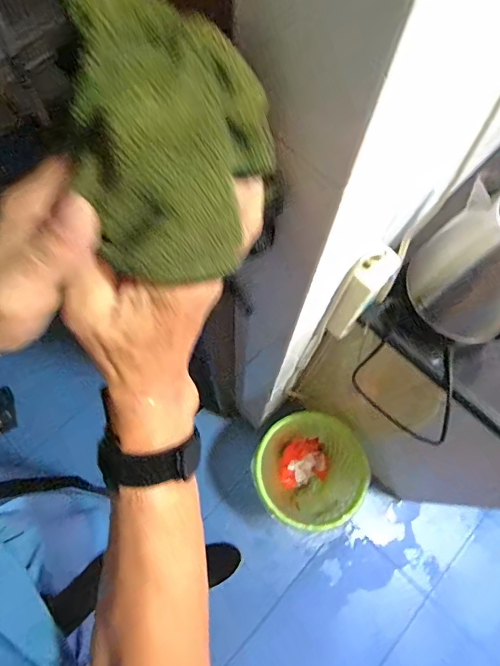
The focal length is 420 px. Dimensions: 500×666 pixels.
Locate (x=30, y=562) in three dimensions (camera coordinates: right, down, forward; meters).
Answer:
(-0.189, 0.197, 0.359)

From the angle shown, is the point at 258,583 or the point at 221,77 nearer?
the point at 221,77

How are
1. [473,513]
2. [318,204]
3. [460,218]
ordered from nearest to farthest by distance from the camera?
[318,204] → [460,218] → [473,513]

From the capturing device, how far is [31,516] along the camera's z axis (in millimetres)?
400

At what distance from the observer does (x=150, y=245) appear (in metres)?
0.191

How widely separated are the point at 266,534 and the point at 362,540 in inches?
10.92

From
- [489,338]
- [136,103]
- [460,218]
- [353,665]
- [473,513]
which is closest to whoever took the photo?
[136,103]

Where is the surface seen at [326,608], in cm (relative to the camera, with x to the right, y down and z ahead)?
(21.1, 76.5, 118.3)

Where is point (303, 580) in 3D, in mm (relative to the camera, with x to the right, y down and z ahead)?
(150, 692, 1189)

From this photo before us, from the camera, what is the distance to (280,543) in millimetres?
1235

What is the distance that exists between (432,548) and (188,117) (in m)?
1.406

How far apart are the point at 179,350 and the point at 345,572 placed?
1185mm

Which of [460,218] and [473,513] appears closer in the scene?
[460,218]

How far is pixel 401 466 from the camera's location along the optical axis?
51.64 inches

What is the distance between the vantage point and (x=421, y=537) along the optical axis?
126.8 cm

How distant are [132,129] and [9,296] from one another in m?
0.099

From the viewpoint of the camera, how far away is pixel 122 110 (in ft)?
0.556

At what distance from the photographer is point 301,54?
0.246 meters

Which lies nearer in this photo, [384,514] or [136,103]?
[136,103]

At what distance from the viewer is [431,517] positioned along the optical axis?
4.214 feet

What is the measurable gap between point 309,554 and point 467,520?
1.577 ft

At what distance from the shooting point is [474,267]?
51.5cm
